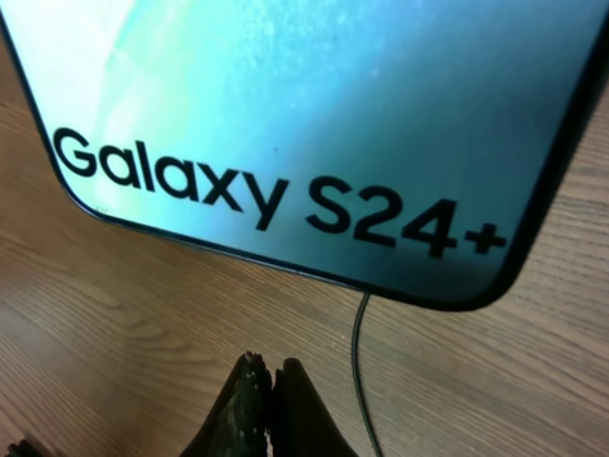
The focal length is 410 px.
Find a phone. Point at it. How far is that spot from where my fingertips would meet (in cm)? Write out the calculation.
Where the fingertips would meet: at (278, 378), depth ≈ 9.5 cm
Phone: at (329, 139), depth ≈ 4.9 cm
Forward = object depth - fingertip depth = 4.9 - 9.5 = -4.6 cm
Right of the fingertips ≈ 0.6 cm
Down from the fingertips ≈ -4.5 cm
Distance = √(forward² + right² + down²) = √((-4.6)² + 0.6² + (-4.5)²) = 6.5 cm
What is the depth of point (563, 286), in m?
0.308
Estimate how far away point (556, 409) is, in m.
0.299
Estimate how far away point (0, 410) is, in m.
0.513
